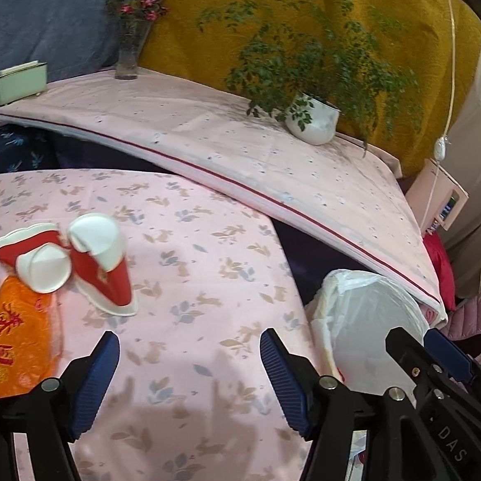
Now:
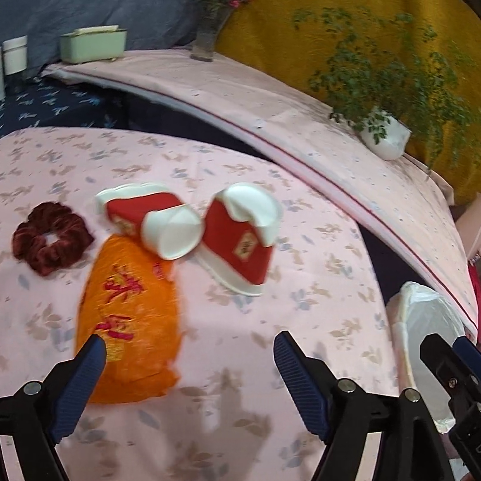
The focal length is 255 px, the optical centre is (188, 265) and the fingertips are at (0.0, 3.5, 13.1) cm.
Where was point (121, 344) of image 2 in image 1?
[6, 368]
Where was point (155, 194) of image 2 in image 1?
[39, 234]
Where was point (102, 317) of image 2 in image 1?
out of view
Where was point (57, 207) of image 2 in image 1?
out of view
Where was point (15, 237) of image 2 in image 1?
out of view
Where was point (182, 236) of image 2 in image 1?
[51, 271]
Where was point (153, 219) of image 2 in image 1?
[21, 261]
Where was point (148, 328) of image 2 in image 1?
[23, 354]
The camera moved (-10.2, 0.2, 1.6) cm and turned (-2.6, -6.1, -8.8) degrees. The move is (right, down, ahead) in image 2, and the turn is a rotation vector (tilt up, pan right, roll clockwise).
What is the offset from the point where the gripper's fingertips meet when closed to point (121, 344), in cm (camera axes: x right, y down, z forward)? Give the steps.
In image 1: (6, 368)
Lens distortion: too large to triangulate
Depth ≈ 16.7 cm
Right of the camera ≈ -4.6 cm
Down from the camera ≈ 5.5 cm
From the fingertips = (right, down, depth) - fingertips = (-4.6, 5.5, 16.7) - (0.0, 3.5, 13.1) = (-4.6, 2.0, 3.6) cm
Would closing now pinch that exact spot? no
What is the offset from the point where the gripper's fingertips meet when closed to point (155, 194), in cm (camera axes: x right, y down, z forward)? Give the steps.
In image 1: (39, 234)
Lens distortion: too large to triangulate
Depth ≈ 25.0 cm
Right of the camera ≈ -3.3 cm
Down from the camera ≈ -7.2 cm
From the fingertips = (right, down, depth) - fingertips = (-3.3, -7.2, 25.0) - (0.0, 3.5, 13.1) = (-3.3, -10.7, 11.9) cm
Would closing now pinch that exact spot? no
